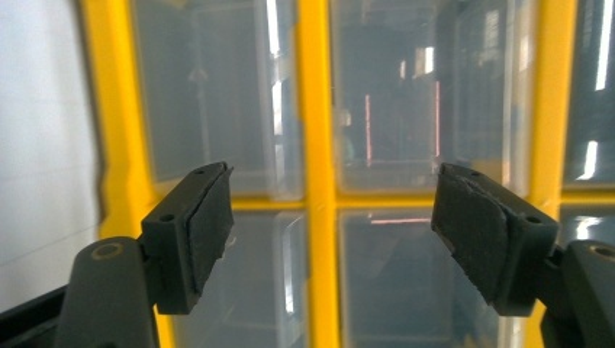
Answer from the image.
Measure how far the point at (296, 65) and the yellow divider @ (316, 174) are from each other. Tell me briefly.

Straight line: 2.0 inches.

How far off is the point at (251, 334) from the point at (36, 261)? Tell me briefly.

Looks like 4.0 inches.

How far does the camera sit from the yellow divider @ (316, 174)? Tell me briefly.

Depth: 5.7 inches.

Of the two, the point at (36, 261) and the point at (251, 334), which one is farther back? Answer in a sentence.

That's the point at (251, 334).

Give me the range from the camera to the point at (250, 144). Answer in a sentence.

Its depth is about 6.2 inches.

Work out how far the point at (270, 276) is from the point at (122, 134). Tell me briefly.

About 3.9 inches, straight-line.

Can you tell how far the point at (296, 65) is from the camera? Tell me briefly.

Roughly 5.6 inches from the viewpoint.

